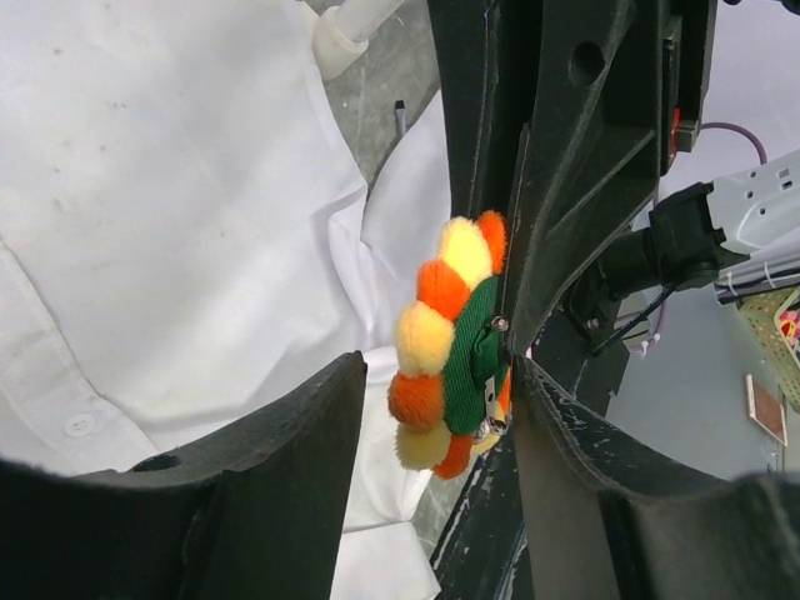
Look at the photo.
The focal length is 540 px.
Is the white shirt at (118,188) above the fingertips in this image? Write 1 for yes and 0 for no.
1
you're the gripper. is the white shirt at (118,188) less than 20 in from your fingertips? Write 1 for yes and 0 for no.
1
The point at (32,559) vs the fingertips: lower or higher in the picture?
lower
